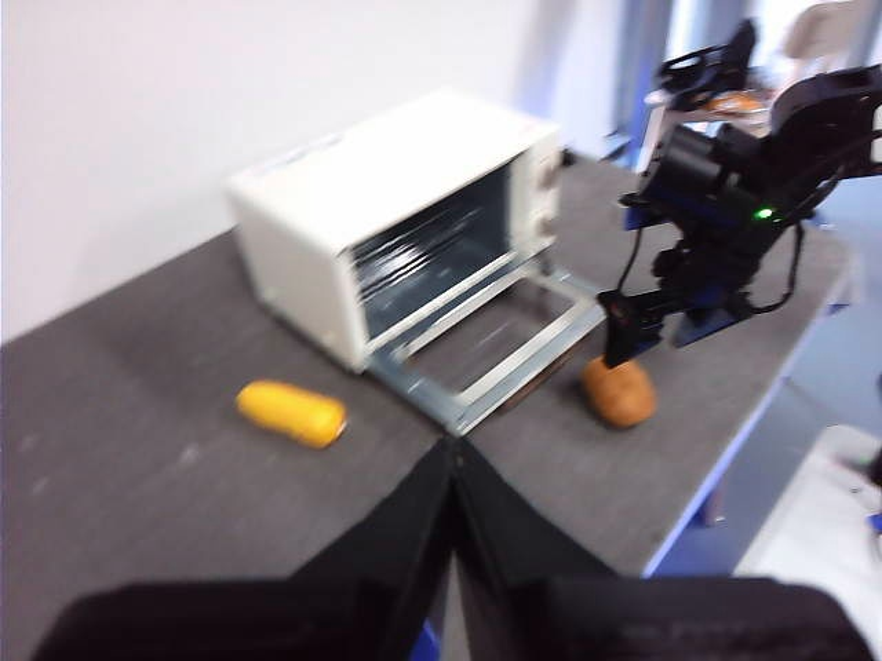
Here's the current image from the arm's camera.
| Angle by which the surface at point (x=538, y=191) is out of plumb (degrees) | 2 deg |
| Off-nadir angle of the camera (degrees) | 47 deg |
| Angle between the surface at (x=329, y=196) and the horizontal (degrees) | 0 deg |
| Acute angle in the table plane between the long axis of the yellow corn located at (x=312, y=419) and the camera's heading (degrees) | 59 deg |
